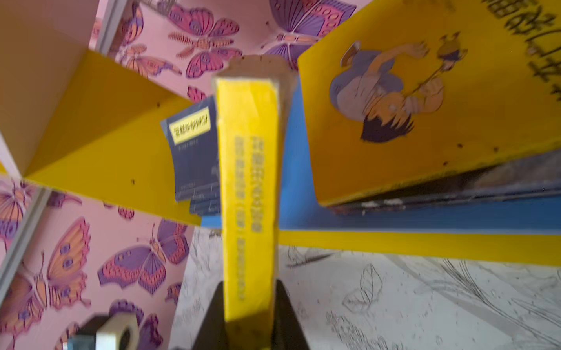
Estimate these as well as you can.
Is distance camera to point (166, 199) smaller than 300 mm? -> Nope.
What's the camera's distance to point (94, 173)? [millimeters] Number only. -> 370
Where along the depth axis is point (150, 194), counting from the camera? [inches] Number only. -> 16.2
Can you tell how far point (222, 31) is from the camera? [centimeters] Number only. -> 54.3
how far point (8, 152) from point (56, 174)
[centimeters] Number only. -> 20.0
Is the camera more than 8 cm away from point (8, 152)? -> Yep.
